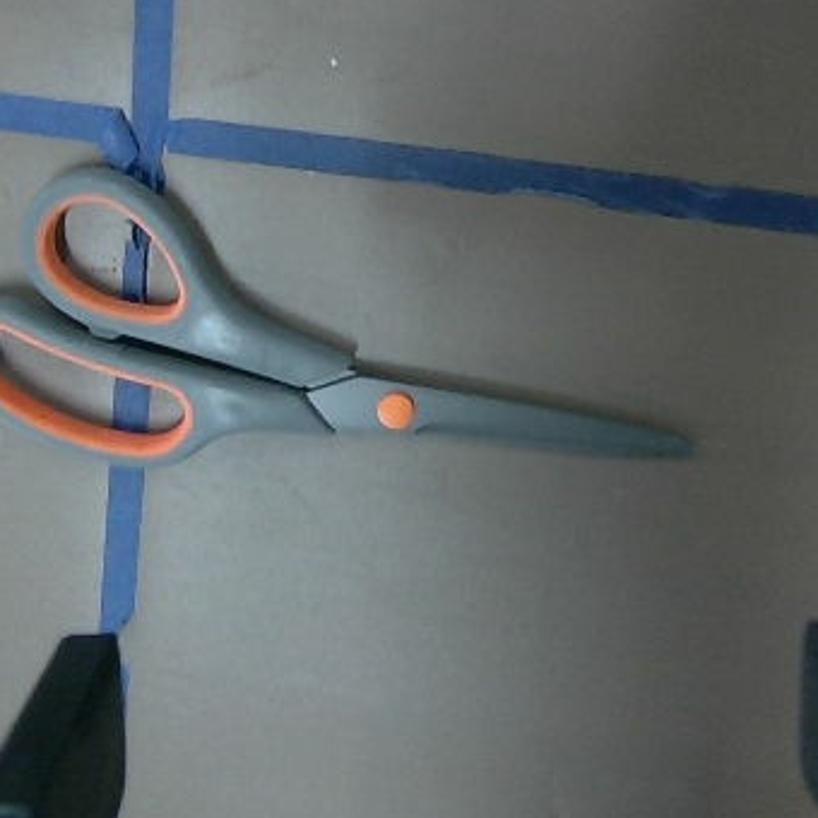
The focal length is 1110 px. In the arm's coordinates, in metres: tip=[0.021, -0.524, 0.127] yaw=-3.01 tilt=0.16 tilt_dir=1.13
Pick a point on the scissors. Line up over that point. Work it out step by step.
Scissors: at (234, 369)
Spot straight below the gripper: (459, 363)
Offset right in the image ~ -0.059 m
Offset up in the image ~ -0.003 m
Image right, in the arm's axes = (cos(yaw), sin(yaw)) = (cos(-3.01), sin(-3.01)) = (-0.991, -0.131)
Image up, in the arm's axes = (-sin(yaw), cos(yaw)) = (0.131, -0.991)
Move = offset right * image right + offset up * image up = -0.059 * (-0.991, -0.131) + (-0.003) * (0.131, -0.991) = (0.058, 0.011) m
Target = tip + move = (0.021, -0.524) + (0.058, 0.011) = (0.079, -0.513) m
Distance to move = sqrt(0.058**2 + 0.011**2) = 0.059 m
Lined up before the move (within 0.02 m)? 0.059 >= 0.02, so no
